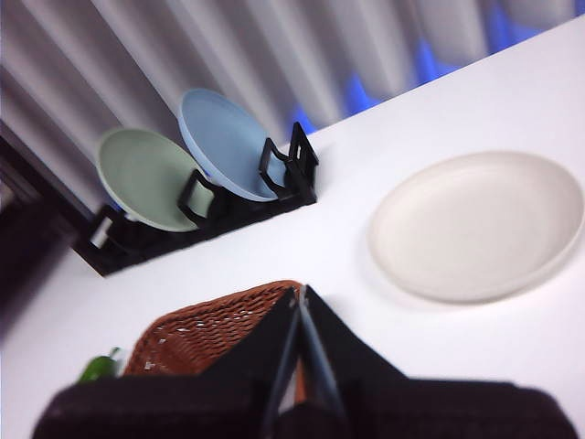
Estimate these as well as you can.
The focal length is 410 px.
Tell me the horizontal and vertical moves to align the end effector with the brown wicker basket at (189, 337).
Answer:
11.1 cm left and 19.3 cm down.
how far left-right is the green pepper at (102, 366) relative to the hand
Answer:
21.4 cm left.
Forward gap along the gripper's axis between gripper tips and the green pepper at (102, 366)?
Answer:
24.8 cm.
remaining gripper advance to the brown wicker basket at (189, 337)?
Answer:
23.2 cm.
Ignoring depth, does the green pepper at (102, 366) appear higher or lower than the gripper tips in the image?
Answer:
Lower.
